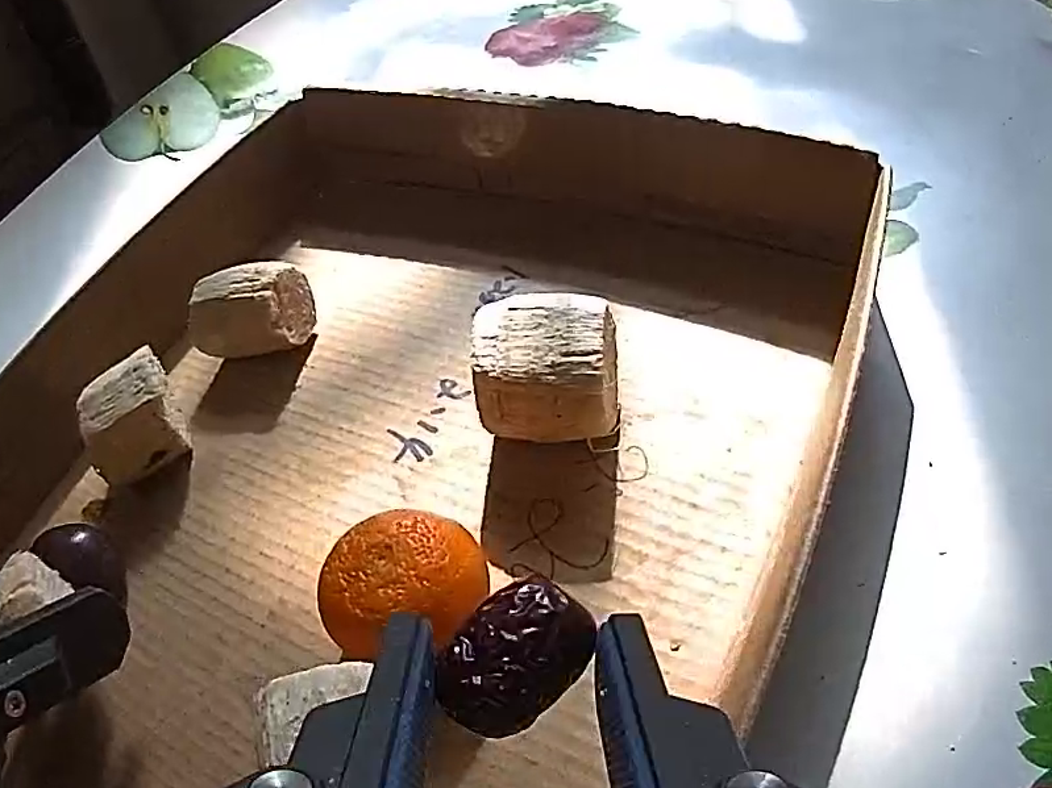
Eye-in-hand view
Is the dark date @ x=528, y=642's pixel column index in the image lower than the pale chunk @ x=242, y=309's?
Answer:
no
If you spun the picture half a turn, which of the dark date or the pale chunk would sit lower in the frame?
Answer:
the pale chunk
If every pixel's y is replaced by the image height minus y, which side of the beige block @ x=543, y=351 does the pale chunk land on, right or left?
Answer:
left
